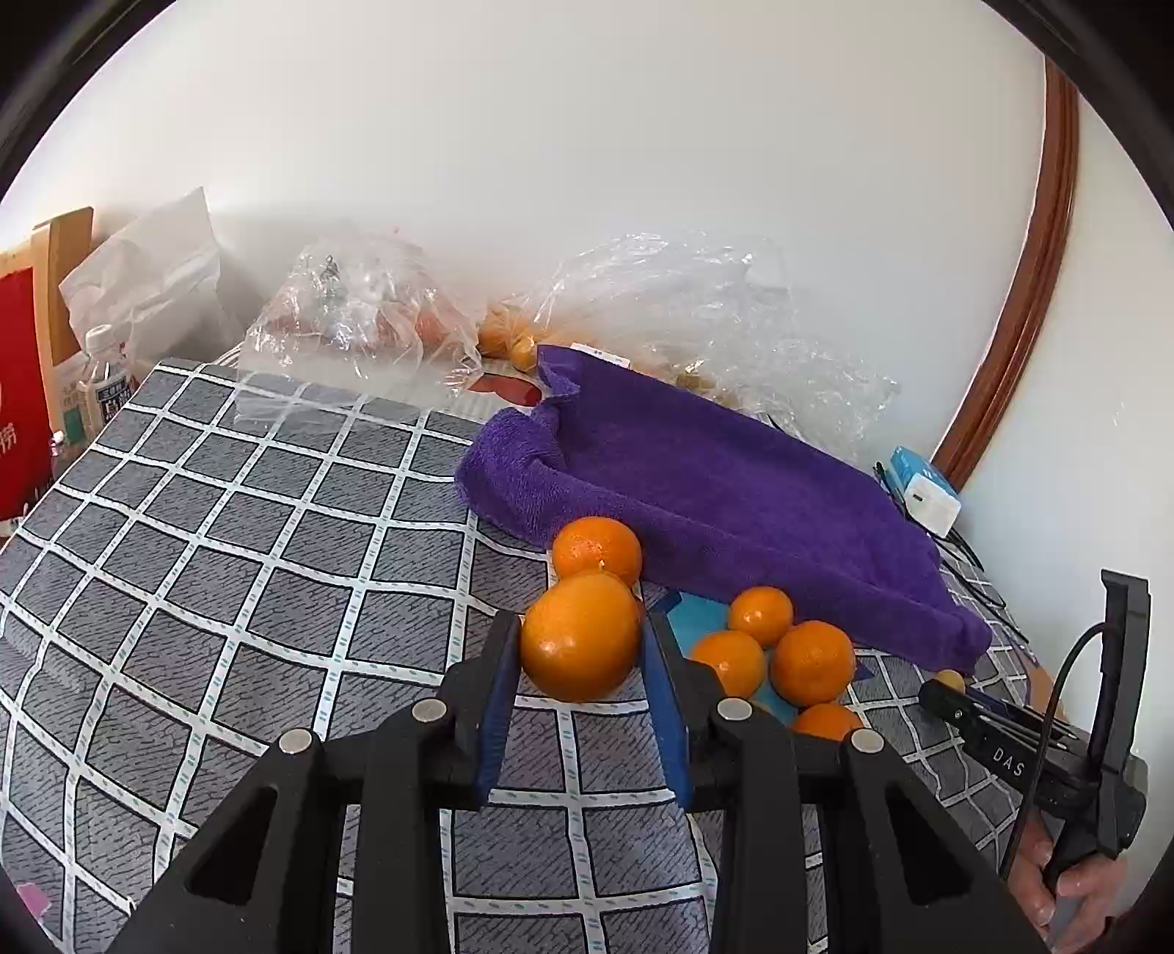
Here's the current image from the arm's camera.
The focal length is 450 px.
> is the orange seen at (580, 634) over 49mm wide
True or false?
false
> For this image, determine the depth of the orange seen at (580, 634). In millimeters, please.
That's 105mm.
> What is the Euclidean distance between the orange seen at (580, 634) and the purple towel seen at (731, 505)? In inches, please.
Estimated: 9.2in.
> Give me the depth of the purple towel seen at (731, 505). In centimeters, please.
It's about 30.9cm away.
